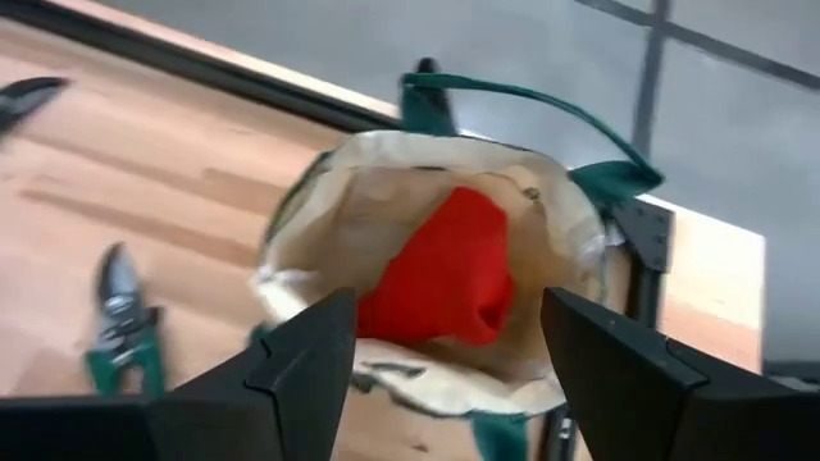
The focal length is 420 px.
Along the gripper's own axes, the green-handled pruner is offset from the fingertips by 21.7 cm to the left, 12.3 cm down and 14.6 cm forward.
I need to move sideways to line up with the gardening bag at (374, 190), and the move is 4.1 cm to the left.
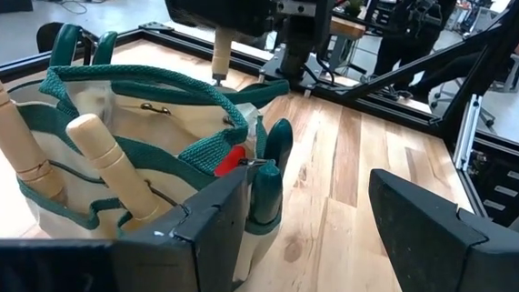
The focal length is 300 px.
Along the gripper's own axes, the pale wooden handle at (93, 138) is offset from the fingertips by 9.7 cm to the left, 0.8 cm up and 2.8 cm forward.
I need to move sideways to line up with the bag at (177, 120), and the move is 7.3 cm to the left.
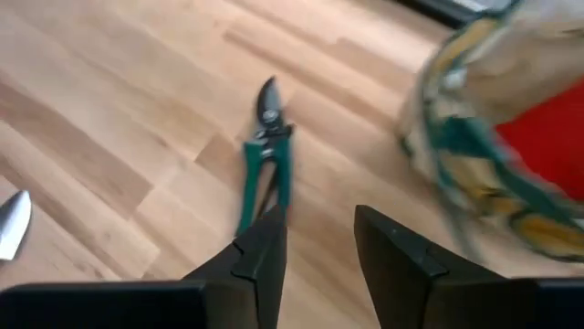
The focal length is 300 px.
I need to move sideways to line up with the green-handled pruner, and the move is 4.1 cm to the left.
